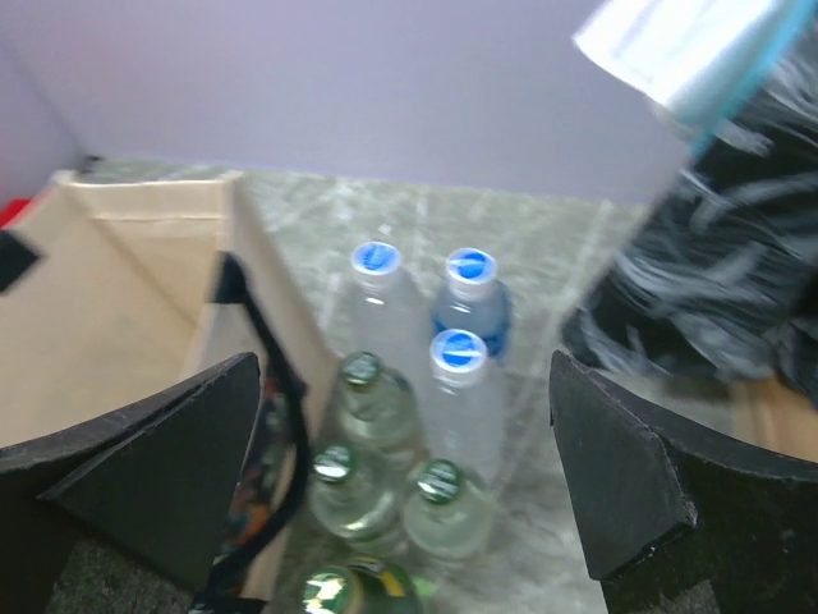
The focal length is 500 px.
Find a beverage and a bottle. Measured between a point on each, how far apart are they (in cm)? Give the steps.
Beverage: at (378, 416), depth ≈ 37.1 cm
Bottle: at (473, 301), depth ≈ 34.9 cm
Offset across the image ≈ 10.8 cm
Depth offset = 37.1 − 34.9 = 2.2 cm
Straight-line distance = √(offset across the image² + depth offset²) = √(10.8² + 2.2²) = 11.0 cm
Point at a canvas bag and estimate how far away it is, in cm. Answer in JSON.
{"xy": [115, 271], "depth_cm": 40.1}
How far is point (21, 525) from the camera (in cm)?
6.3
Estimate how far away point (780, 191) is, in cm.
22.4
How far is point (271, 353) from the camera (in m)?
0.328
